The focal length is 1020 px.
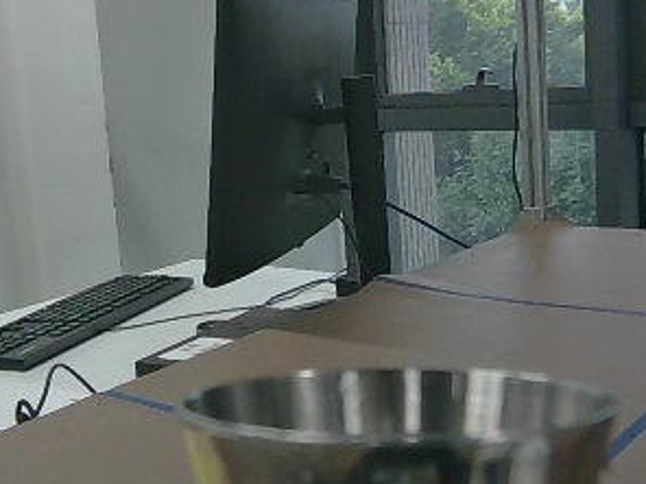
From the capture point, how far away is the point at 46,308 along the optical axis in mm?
1506

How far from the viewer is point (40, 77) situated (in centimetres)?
253.0

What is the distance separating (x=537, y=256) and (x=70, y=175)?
5.187ft

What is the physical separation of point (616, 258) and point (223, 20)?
54.8 cm

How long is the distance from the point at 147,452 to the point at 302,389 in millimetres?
423

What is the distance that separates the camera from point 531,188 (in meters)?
1.410

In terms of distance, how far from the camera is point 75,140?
2507 mm

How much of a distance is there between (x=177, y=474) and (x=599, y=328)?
441mm

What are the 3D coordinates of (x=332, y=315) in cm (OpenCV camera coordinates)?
(1.0, 7.4, 102.9)

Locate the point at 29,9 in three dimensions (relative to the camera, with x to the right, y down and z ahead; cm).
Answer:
(-73.3, -58.1, 251.0)

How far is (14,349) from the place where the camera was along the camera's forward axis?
4.252 feet

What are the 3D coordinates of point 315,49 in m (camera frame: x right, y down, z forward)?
(-0.010, -0.237, 1.239)

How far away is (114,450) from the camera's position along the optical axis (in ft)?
2.320

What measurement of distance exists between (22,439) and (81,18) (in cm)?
187.1

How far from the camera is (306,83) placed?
121.3 centimetres

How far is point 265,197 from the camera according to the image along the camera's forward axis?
1.122 metres

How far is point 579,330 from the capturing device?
923 mm

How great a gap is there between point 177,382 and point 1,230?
1.972m
